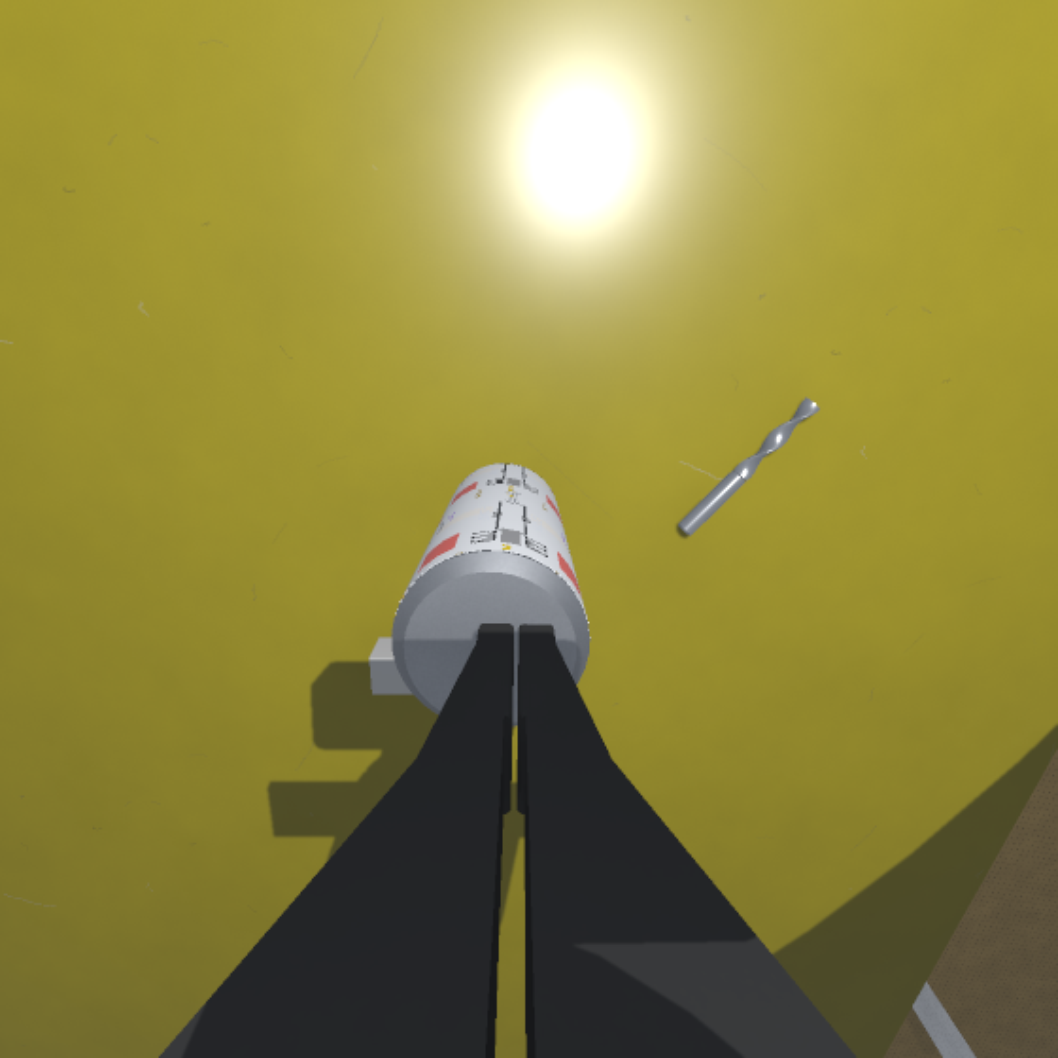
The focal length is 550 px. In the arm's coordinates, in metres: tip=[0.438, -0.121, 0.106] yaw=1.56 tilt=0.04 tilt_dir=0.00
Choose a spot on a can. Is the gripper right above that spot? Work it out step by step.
Can: pixel (488, 582)
Where the gripper would land: (516, 633)
Gap right in the picture ≈ -0.007 m
Gap up in the picture ≈ 0.014 m
Picture right, in the arm's axes = (cos(yaw), sin(yaw)) = (cos(1.56), sin(1.56)) = (0.011, 1.000)
Picture up, in the arm's axes = (-sin(yaw), cos(yaw)) = (-1.000, 0.011)
Move = gap right × picture right + gap up × picture up = -0.007 × (0.011, 1.000) + 0.014 × (-1.000, 0.011) = (-0.014, -0.007) m
Target = tip + move = (0.438, -0.121) + (-0.014, -0.007) = (0.424, -0.128) m
Length of the move = √((-0.014)² + (-0.007)²) = 0.016 m
Lined up (within 0.02 m)? 0.016 < 0.02, so yes
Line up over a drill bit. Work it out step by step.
Drill bit: pixel (745, 469)
Where the gripper would land: (516, 633)
Gap right in the picture ≈ 0.108 m
Gap up in the picture ≈ 0.020 m
Picture right, in the arm's axes = (cos(yaw), sin(yaw)) = (cos(1.56), sin(1.56)) = (0.011, 1.000)
Picture up, in the arm's axes = (-sin(yaw), cos(yaw)) = (-1.000, 0.011)
Move = gap right × picture right + gap up × picture up = 0.108 × (0.011, 1.000) + 0.020 × (-1.000, 0.011) = (-0.019, 0.108) m
Target = tip + move = (0.438, -0.121) + (-0.019, 0.108) = (0.419, -0.013) m
Length of the move = √((-0.019)² + 0.108²) = 0.110 m
Lined up to begin with (within 0.02 m)? 0.110 ≥ 0.02, so no
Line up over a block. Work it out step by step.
Block: pixel (386, 669)
Where the gripper would land: (516, 633)
Gap right in the picture ≈ -0.064 m
Gap up in the picture ≈ -0.082 m
Picture right, in the arm's axes = (cos(yaw), sin(yaw)) = (cos(1.56), sin(1.56)) = (0.011, 1.000)
Picture up, in the arm's axes = (-sin(yaw), cos(yaw)) = (-1.000, 0.011)
Move = gap right × picture right + gap up × picture up = -0.064 × (0.011, 1.000) + (-0.082) × (-1.000, 0.011) = (0.081, -0.065) m
Target = tip + move = (0.438, -0.121) + (0.081, -0.065) = (0.519, -0.186) m
Length of the move = √(0.081² + (-0.065)²) = 0.104 m
Lined up to begin with (within 0.02 m)? 0.104 ≥ 0.02, so no
